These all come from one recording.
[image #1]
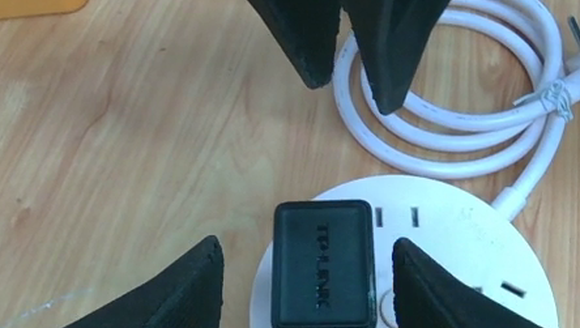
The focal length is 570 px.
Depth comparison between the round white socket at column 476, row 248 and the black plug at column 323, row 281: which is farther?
The round white socket is further away.
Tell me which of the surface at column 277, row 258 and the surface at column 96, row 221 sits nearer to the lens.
The surface at column 277, row 258.
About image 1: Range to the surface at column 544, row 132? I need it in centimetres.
I'd say 23.3 cm.
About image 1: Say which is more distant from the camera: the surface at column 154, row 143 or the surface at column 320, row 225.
The more distant is the surface at column 154, row 143.
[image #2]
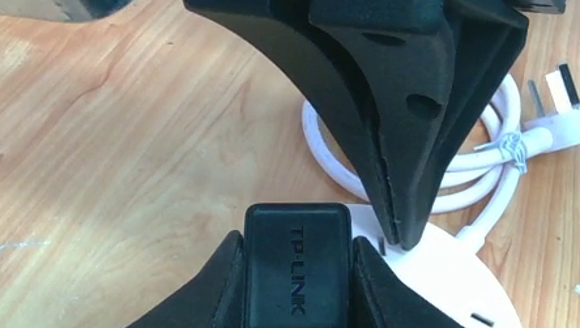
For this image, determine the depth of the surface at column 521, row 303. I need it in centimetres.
Approximately 21.6 cm.
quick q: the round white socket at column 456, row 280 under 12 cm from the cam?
no
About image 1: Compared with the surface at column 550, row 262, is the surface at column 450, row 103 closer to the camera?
no
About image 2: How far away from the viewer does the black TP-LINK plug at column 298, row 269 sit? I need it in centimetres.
About 12.7 cm.
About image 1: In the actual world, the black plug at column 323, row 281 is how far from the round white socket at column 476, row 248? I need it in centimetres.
The distance is about 8.1 cm.
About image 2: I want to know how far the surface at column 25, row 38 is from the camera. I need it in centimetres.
It's 28.1 cm away.
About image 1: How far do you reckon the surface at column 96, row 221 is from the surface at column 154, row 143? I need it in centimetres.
Around 4.3 cm, point to point.
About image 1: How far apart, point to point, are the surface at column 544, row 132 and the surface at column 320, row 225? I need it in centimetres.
I get 14.0 cm.
